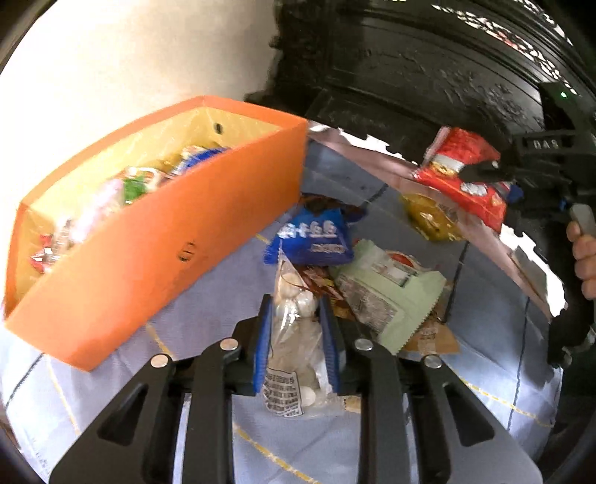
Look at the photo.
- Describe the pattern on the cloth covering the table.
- Dark and yellow lines on blue
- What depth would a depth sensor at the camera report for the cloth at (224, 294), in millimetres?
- I'd estimate 195mm.
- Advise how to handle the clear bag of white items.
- Grip it gently from both sides so the items inside aren't crushed.
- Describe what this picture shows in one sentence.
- A black gripper with blue pads holds a clear bag of round white items above a blue cloth, with an orange box and assorted snack packets nearby and another black gripper holding a red packet.
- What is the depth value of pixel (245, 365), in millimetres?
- 71mm from the camera.
